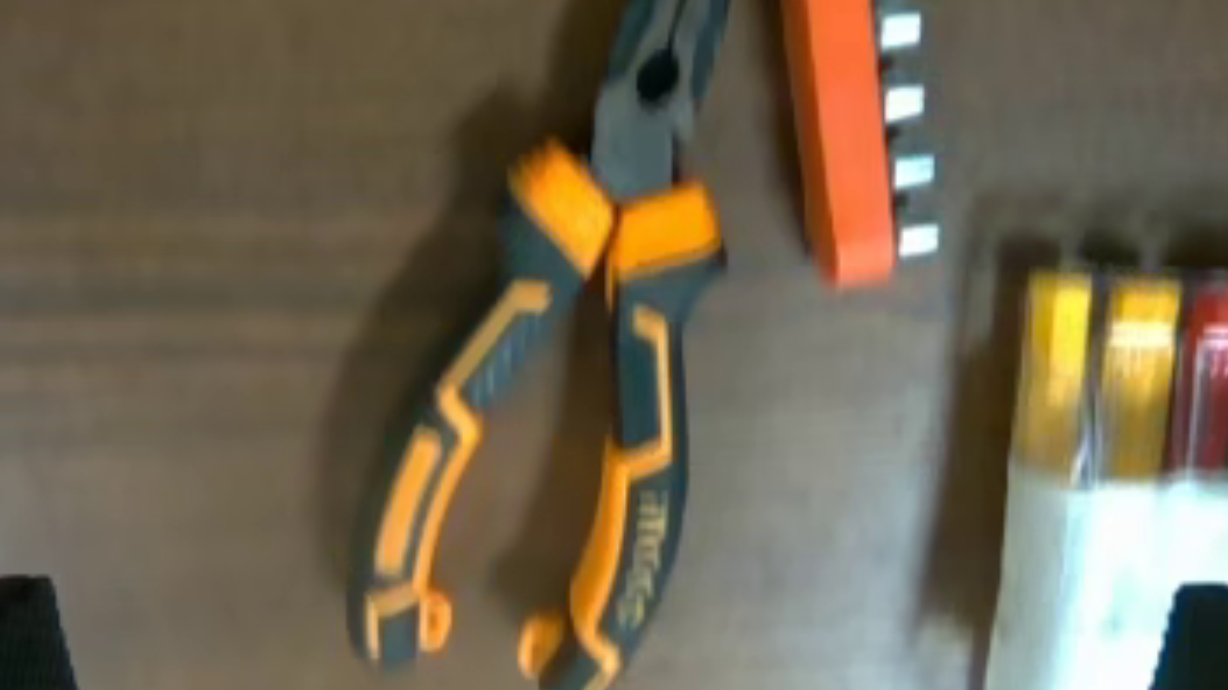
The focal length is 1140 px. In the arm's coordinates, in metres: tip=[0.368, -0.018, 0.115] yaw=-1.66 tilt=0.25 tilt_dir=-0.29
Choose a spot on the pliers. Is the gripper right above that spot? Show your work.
Pliers: at (614, 208)
Spot straight below the gripper: (570, 308)
Gap right in the image ≈ 0.008 m
Gap up in the image ≈ 0.017 m
Image right, in the arm's axes = (cos(yaw), sin(yaw)) = (cos(-1.66), sin(-1.66)) = (-0.089, -0.996)
Image up, in the arm's axes = (-sin(yaw), cos(yaw)) = (0.996, -0.089)
Move = gap right · image right + gap up · image up = 0.008 · (-0.089, -0.996) + 0.017 · (0.996, -0.089) = (0.016, -0.009) m
New position = tip + move = (0.368, -0.018) + (0.016, -0.009) = (0.384, -0.027) m
Length of the move = √(0.016² + (-0.009)²) = 0.018 m
Lined up (within 0.02 m)? 0.018 < 0.02, so yes
